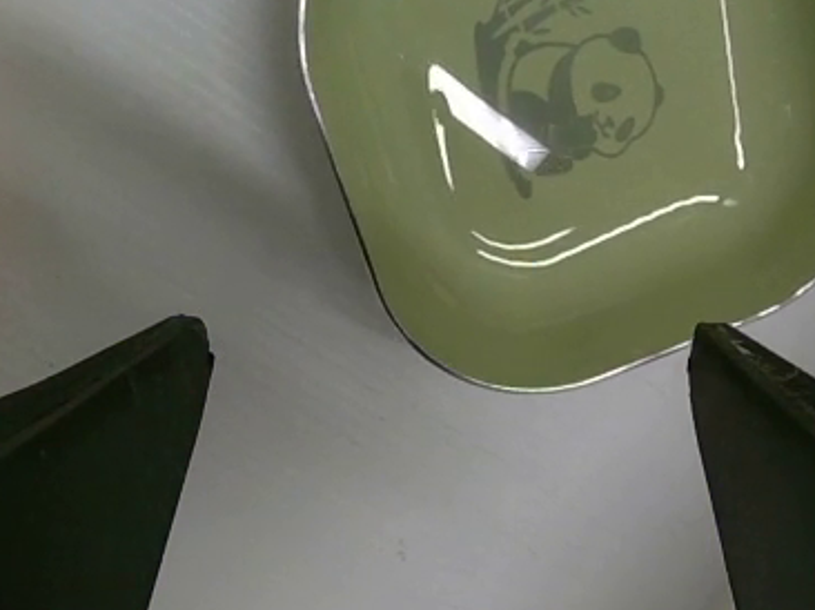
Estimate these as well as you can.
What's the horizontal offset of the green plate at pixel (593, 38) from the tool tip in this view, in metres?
right: 0.037 metres

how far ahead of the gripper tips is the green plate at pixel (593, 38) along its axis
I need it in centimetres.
about 11.2 centimetres

